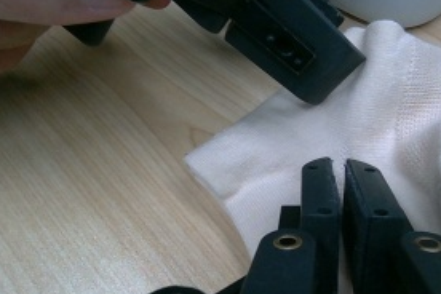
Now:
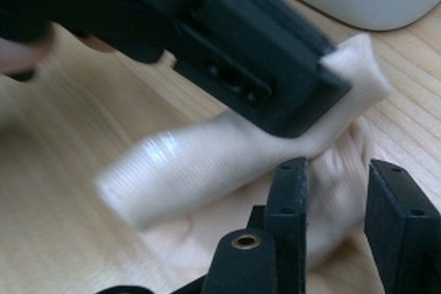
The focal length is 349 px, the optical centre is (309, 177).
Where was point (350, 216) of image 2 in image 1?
hidden
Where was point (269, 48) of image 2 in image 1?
moved
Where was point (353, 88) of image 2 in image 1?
moved
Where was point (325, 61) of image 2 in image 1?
moved
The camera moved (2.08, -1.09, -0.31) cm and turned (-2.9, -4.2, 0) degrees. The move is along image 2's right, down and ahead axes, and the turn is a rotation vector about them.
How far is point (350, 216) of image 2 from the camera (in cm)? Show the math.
Same point in image 1: hidden, so can't triangulate
Depth ≈ 10.3 cm
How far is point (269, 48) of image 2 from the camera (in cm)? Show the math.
Same point in image 1: it moved, so can't triangulate
Depth ≈ 7.9 cm
